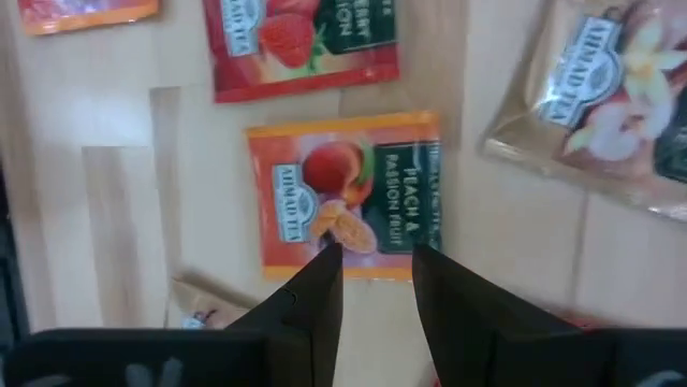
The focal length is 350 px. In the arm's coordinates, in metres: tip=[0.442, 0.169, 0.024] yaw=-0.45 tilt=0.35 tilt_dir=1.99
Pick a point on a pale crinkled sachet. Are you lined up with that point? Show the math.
Pale crinkled sachet: at (601, 108)
Going straight down, the gripper lands at: (390, 234)
Offset right in the image ~ 0.066 m
Offset up in the image ~ 0.045 m
Image right, in the arm's axes = (cos(yaw), sin(yaw)) = (cos(-0.45), sin(-0.45)) = (0.900, -0.435)
Image up, in the arm's axes = (-sin(yaw), cos(yaw)) = (0.435, 0.900)
Move = offset right * image right + offset up * image up = 0.066 * (0.900, -0.435) + 0.045 * (0.435, 0.900) = (0.079, 0.012) m
Target = tip + move = (0.442, 0.169) + (0.079, 0.012) = (0.521, 0.181) m
Length of the move = sqrt(0.079**2 + 0.012**2) = 0.080 m
Lined up (within 0.02 m)? 0.080 >= 0.02, so no
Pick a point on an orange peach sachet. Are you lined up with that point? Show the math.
Orange peach sachet: at (346, 194)
Going straight down, the gripper lands at: (390, 234)
Offset right in the image ~ -0.018 m
Offset up in the image ~ 0.015 m
Image right, in the arm's axes = (cos(yaw), sin(yaw)) = (cos(-0.45), sin(-0.45)) = (0.900, -0.435)
Image up, in the arm's axes = (-sin(yaw), cos(yaw)) = (0.435, 0.900)
Move = offset right * image right + offset up * image up = -0.018 * (0.900, -0.435) + 0.015 * (0.435, 0.900) = (-0.010, 0.021) m
Target = tip + move = (0.442, 0.169) + (-0.010, 0.021) = (0.432, 0.190) m
Length of the move = sqrt((-0.010)**2 + 0.021**2) = 0.023 m
Lined up (within 0.02 m)? 0.023 >= 0.02, so no
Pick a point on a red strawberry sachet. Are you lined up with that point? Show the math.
Red strawberry sachet: at (304, 45)
Going straight down, the gripper lands at: (390, 234)
Offset right in the image ~ -0.033 m
Offset up in the image ~ 0.072 m
Image right, in the arm's axes = (cos(yaw), sin(yaw)) = (cos(-0.45), sin(-0.45)) = (0.900, -0.435)
Image up, in the arm's axes = (-sin(yaw), cos(yaw)) = (0.435, 0.900)
Move = offset right * image right + offset up * image up = -0.033 * (0.900, -0.435) + 0.072 * (0.435, 0.900) = (0.002, 0.079) m
Target = tip + move = (0.442, 0.169) + (0.002, 0.079) = (0.444, 0.248) m
Length of the move = sqrt(0.002**2 + 0.079**2) = 0.079 m
Lined up (within 0.02 m)? 0.079 >= 0.02, so no
